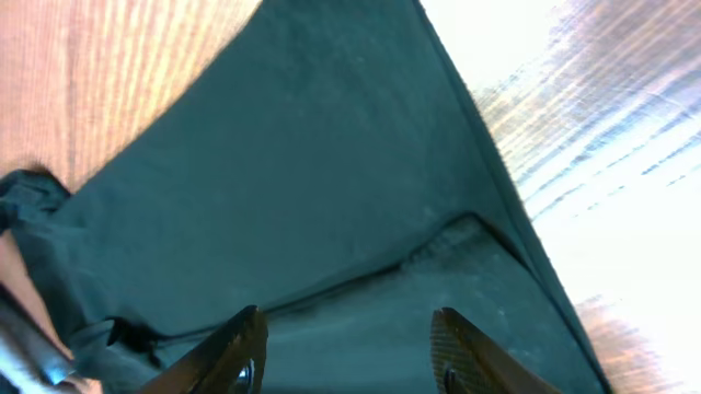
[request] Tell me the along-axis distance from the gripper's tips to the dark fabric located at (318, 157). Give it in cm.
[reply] Something like 13.6 centimeters.
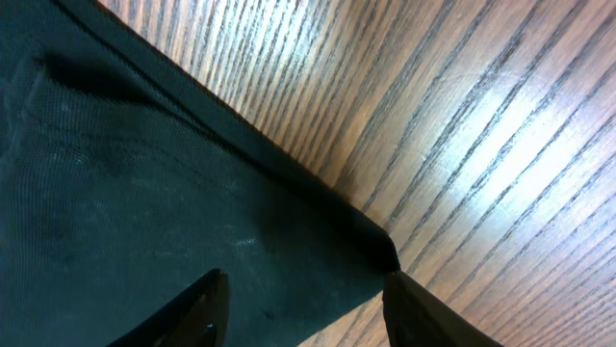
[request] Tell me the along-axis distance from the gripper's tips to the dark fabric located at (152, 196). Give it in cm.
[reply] Something like 3.7 centimeters.
